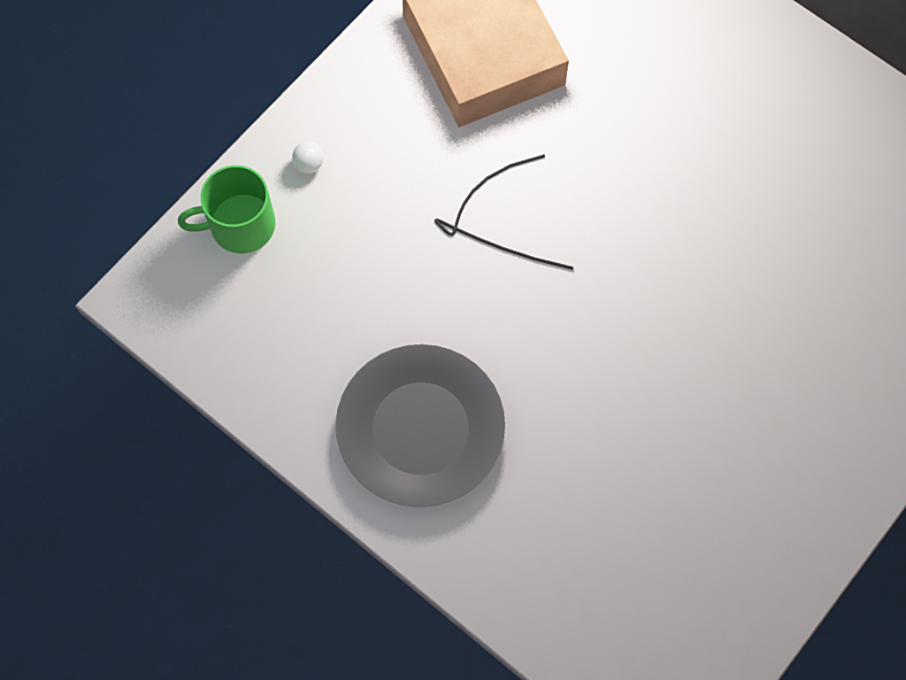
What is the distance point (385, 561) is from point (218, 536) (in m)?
0.786

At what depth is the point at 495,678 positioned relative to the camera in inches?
96.75

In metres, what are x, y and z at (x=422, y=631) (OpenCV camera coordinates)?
(-0.051, 0.489, 2.483)

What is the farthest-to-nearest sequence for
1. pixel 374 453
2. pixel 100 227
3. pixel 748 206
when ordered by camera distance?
pixel 100 227, pixel 748 206, pixel 374 453

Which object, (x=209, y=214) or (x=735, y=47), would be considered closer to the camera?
(x=209, y=214)

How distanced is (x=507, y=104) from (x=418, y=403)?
1.448 ft

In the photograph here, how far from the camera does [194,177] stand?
2.768 metres

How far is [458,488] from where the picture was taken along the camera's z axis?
1834 mm

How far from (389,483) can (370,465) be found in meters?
0.035

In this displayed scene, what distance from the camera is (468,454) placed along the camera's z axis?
6.102 ft

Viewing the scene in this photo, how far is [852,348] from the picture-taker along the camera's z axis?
191.8 cm

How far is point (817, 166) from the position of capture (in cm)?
200.7

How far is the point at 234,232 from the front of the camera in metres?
1.895

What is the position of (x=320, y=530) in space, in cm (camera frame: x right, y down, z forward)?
(-22.7, 32.7, 254.1)

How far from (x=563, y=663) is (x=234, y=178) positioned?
0.749 metres

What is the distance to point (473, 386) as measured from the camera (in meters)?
1.884
